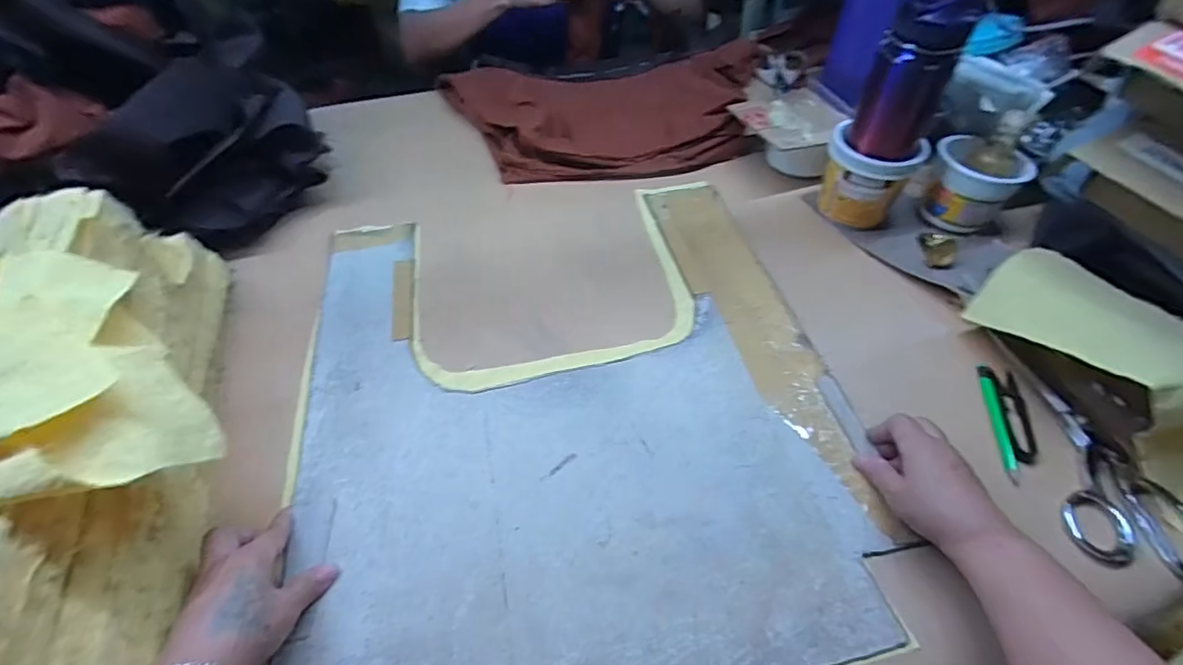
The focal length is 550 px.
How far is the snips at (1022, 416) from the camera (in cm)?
46.9
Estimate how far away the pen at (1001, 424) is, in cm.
45.7
